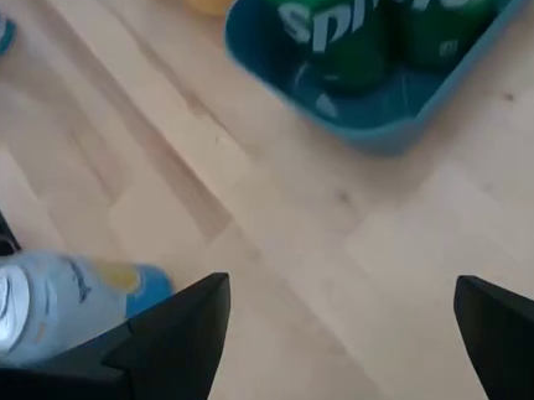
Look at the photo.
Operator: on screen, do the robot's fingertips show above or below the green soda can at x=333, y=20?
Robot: below
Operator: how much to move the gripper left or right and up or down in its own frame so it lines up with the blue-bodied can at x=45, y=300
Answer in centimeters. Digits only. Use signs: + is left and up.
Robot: [15.4, -6.4]
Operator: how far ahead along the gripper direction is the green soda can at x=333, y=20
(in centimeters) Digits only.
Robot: 14.7
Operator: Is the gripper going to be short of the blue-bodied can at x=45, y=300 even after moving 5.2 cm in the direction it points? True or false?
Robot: true
